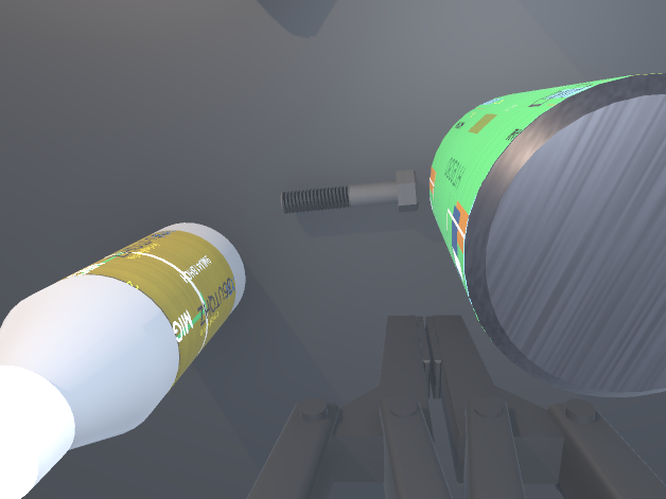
Can you tell if the can at pixel 624,228 is more than 4.6 centimetres away from the camera? (Y/N)
Y
Distance between the bottle at pixel 80,363 and the can at pixel 624,228 please
(in centimetres)
13.6 centimetres
What's the depth to the bottle at pixel 80,363 (centimetres)?
12.9 centimetres
